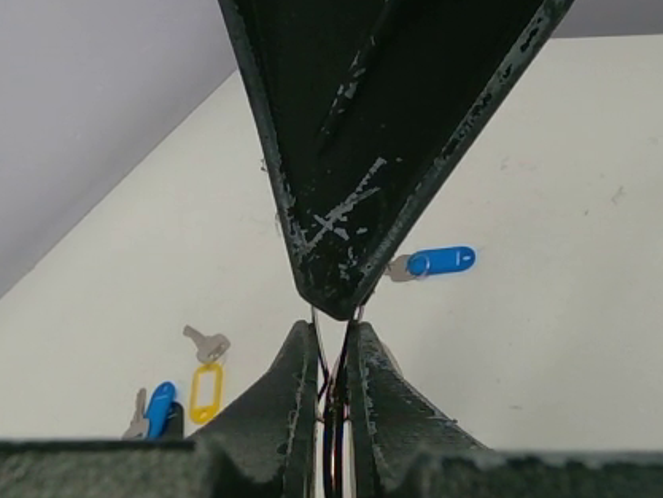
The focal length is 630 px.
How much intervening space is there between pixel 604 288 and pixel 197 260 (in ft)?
1.10

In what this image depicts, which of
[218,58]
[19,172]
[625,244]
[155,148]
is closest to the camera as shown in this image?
[625,244]

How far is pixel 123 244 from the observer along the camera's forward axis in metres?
0.62

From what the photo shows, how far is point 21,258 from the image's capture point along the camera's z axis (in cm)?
68.5

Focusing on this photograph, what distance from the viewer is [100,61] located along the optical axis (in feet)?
2.35

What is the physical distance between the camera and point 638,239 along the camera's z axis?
38.8 centimetres

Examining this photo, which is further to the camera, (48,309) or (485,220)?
(48,309)

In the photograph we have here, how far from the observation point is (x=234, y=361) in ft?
1.47

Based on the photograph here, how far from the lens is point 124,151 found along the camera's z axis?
2.495 feet

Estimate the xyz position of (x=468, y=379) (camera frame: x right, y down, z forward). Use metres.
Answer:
(0.080, 0.077, 0.364)

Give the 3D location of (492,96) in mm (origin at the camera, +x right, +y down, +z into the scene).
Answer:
(28, -26, 107)

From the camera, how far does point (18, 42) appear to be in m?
0.64

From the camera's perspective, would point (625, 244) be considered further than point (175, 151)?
No

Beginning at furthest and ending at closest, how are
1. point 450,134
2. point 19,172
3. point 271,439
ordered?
1. point 19,172
2. point 450,134
3. point 271,439

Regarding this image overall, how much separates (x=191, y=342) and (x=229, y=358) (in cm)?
4.4

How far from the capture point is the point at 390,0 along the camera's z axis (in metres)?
0.10

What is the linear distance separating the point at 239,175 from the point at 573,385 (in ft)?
1.31

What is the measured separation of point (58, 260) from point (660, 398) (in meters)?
0.57

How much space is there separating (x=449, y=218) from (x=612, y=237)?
118 millimetres

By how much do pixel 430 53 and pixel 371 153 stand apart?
2.1cm

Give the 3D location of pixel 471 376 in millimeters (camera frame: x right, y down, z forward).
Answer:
(82, 75, 365)

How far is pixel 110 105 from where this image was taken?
0.74m

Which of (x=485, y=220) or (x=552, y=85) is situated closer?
(x=485, y=220)
